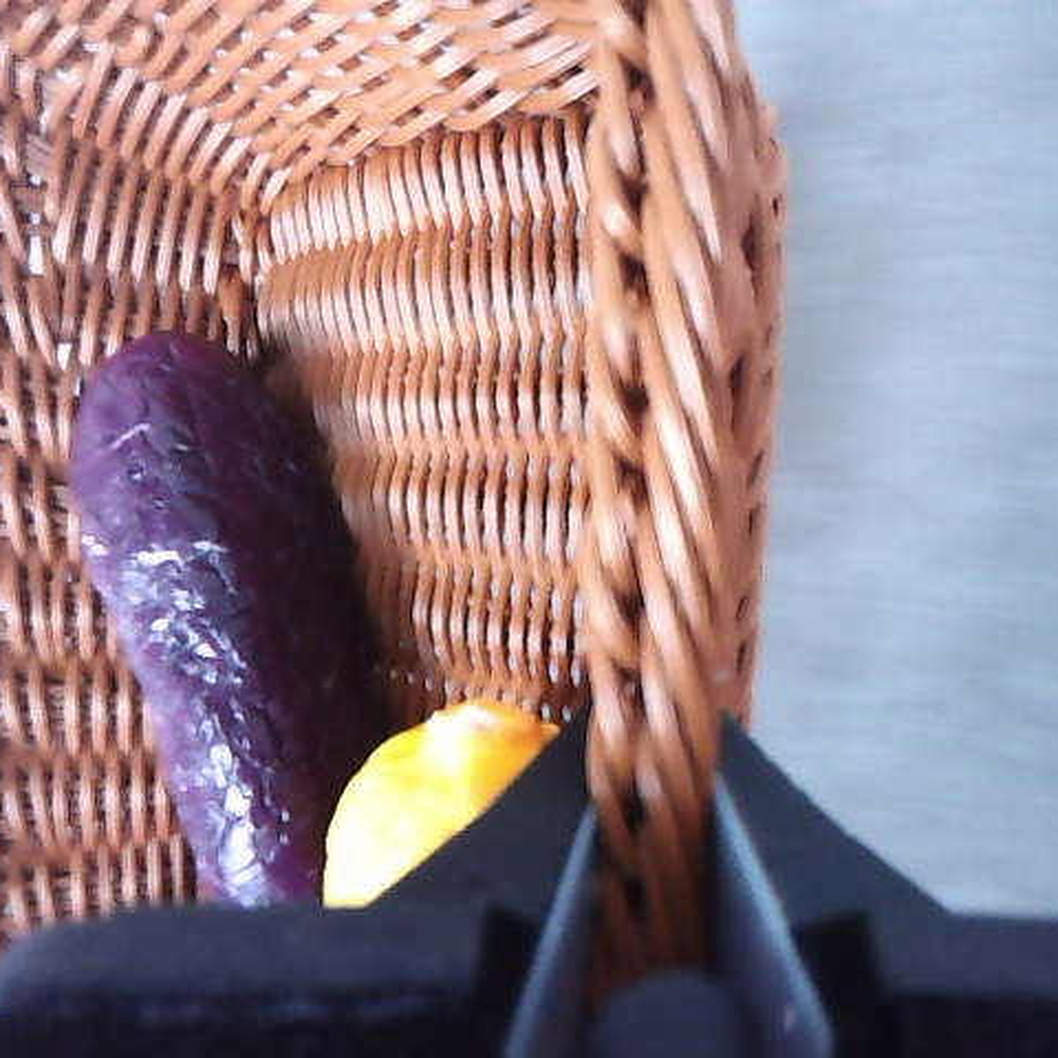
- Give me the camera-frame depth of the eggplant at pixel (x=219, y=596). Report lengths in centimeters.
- The camera is 18.6 cm from the eggplant at pixel (x=219, y=596).
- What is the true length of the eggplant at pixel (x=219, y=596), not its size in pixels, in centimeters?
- Best guess, 10.7 cm.
